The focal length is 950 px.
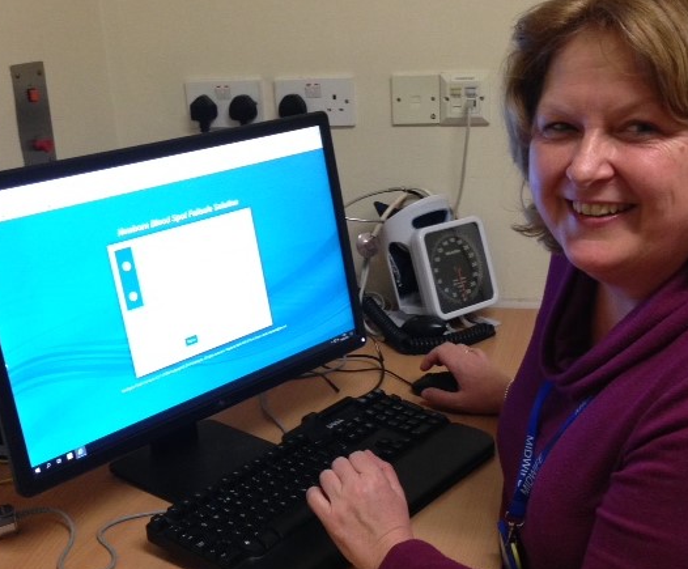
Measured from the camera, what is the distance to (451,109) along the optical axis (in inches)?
69.5

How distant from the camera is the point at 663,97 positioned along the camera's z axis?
890mm

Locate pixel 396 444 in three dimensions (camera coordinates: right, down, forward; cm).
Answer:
(7, 21, 127)

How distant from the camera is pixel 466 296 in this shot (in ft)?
5.74

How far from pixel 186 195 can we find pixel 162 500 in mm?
389

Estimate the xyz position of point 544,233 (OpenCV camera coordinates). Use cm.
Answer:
(27, -7, 129)

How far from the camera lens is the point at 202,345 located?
123 cm

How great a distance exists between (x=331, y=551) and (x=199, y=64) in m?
1.11

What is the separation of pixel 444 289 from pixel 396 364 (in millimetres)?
192

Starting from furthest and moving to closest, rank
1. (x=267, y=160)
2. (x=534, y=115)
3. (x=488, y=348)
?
(x=488, y=348) → (x=267, y=160) → (x=534, y=115)

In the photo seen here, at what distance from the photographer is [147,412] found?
118 cm

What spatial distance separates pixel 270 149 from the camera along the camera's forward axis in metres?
1.30

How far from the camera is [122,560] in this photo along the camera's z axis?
3.56 feet

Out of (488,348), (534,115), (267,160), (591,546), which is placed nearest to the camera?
(591,546)

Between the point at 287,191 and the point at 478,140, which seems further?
the point at 478,140

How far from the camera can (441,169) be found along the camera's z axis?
5.95 feet

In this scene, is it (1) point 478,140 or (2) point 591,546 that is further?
(1) point 478,140

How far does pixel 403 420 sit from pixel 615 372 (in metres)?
0.43

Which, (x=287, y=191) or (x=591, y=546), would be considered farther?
(x=287, y=191)

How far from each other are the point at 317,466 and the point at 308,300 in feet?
0.87

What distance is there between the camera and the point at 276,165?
51.6 inches

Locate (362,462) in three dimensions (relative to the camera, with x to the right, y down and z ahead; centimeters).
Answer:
(2, 22, 115)

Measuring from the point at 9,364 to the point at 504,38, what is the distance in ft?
3.57
